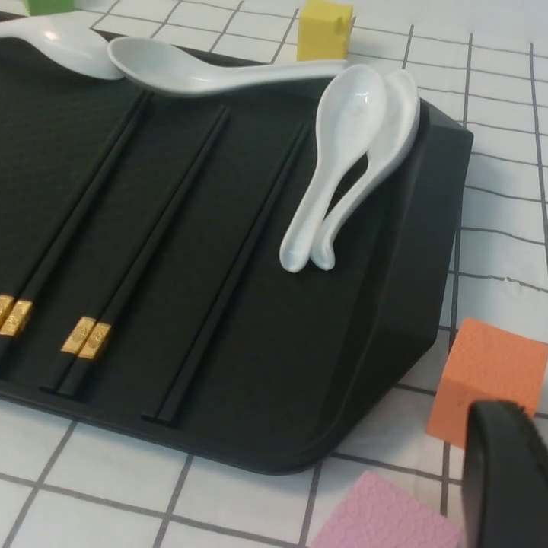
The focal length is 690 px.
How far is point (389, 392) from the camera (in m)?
0.260
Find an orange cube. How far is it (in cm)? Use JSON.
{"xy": [498, 360], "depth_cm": 23.8}
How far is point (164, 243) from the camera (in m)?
0.309
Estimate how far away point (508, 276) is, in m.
0.315
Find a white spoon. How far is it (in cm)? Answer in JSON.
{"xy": [55, 33], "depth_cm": 41.2}
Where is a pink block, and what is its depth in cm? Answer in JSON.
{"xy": [380, 520], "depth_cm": 19.9}
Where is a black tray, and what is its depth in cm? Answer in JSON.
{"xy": [1, 176], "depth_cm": 33.2}
